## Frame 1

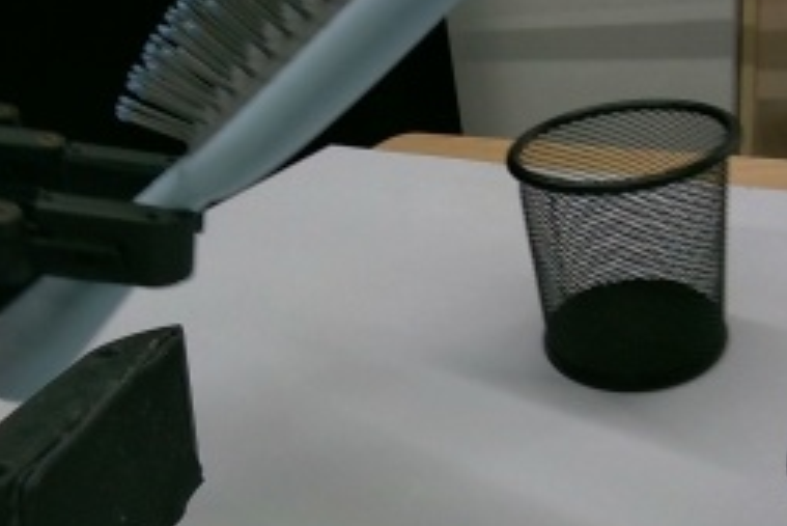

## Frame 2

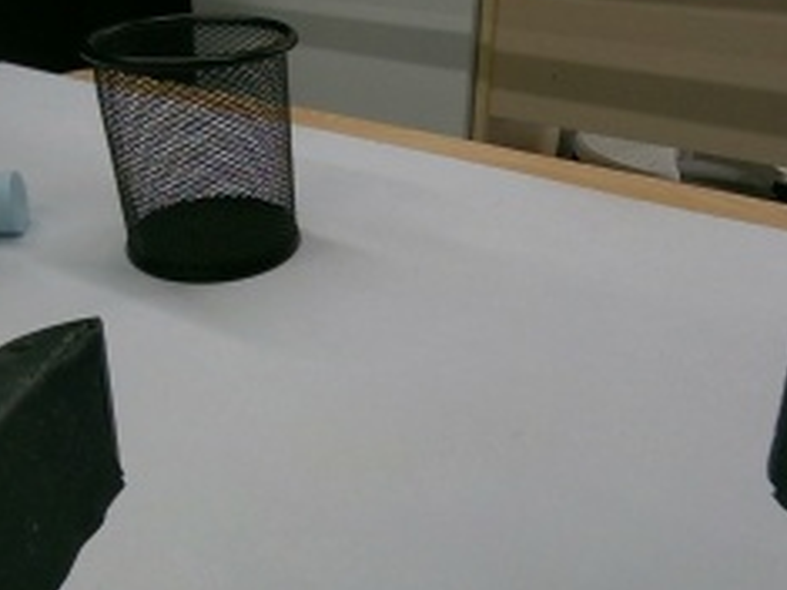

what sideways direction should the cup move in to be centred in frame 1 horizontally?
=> left
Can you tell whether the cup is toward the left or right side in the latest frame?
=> left
